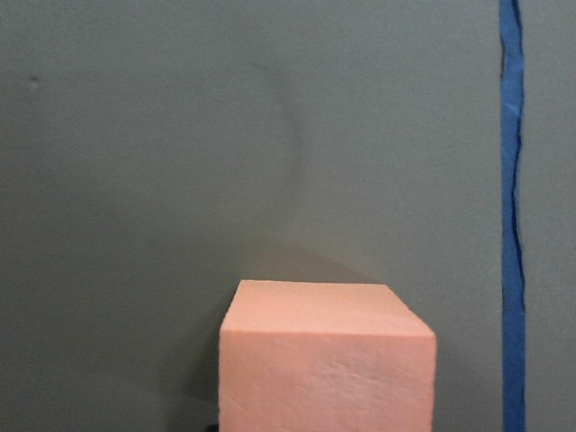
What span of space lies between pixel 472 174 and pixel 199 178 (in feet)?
0.379

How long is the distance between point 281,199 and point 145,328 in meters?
0.081

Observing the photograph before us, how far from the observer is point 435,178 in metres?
0.177

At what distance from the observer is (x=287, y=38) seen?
0.172 meters

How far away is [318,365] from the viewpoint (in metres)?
0.120

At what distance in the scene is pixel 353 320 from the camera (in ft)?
0.422

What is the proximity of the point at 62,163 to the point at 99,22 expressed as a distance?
6.0 cm

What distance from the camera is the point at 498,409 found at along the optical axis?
185 mm

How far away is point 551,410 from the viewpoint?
0.185 meters

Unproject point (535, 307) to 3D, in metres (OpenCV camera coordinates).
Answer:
(0.107, 0.039, 0.181)

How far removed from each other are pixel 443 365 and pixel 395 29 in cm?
14.5

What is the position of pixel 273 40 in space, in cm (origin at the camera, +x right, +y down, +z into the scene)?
(-0.6, -7.3, 17.2)

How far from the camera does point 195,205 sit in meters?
0.177

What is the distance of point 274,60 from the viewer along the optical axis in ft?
0.565

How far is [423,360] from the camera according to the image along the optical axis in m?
0.120

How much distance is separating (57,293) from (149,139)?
78mm

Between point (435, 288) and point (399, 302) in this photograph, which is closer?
point (399, 302)

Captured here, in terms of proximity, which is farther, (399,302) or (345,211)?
(345,211)

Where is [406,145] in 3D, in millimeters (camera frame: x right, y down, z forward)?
(49, -31, 176)

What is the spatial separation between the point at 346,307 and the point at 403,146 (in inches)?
2.93
